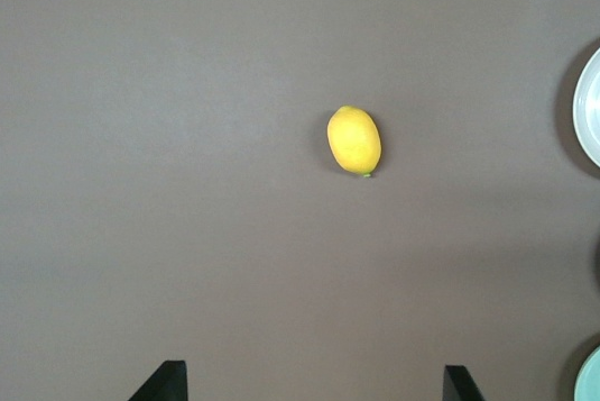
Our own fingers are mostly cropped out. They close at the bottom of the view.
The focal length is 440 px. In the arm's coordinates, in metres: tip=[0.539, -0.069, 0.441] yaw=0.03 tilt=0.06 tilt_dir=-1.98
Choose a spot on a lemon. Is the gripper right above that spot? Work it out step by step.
Lemon: pixel (353, 137)
Going straight down, the gripper lands at: (344, 220)
Offset right in the picture ~ 0.015 m
Offset up in the picture ~ 0.110 m
Picture right, in the arm's axes = (cos(yaw), sin(yaw)) = (cos(0.03), sin(0.03)) = (1.000, 0.030)
Picture up, in the arm's axes = (-sin(yaw), cos(yaw)) = (-0.030, 1.000)
Move = offset right * picture right + offset up * picture up = 0.015 * (1.000, 0.030) + 0.110 * (-0.030, 1.000) = (0.012, 0.110) m
Goal = tip + move = (0.539, -0.069) + (0.012, 0.110) = (0.551, 0.041) m
Length of the move = sqrt(0.012**2 + 0.110**2) = 0.111 m
Lined up (within 0.02 m)? 0.111 >= 0.02, so no
